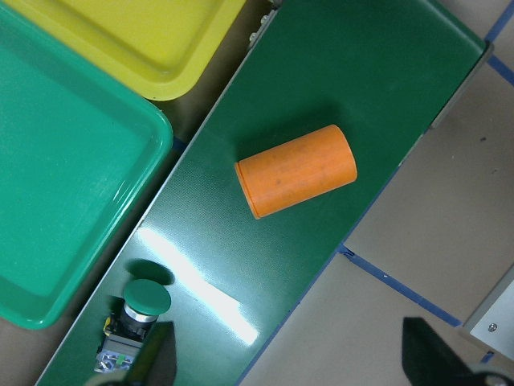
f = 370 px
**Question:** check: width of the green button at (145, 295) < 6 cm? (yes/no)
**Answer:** Yes

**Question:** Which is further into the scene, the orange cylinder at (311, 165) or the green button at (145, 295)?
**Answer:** The green button

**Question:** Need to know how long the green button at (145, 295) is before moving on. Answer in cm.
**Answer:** Around 3.8 cm

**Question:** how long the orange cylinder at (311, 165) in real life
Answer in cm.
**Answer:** Around 8.1 cm

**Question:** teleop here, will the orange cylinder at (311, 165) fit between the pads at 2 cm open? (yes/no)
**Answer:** No

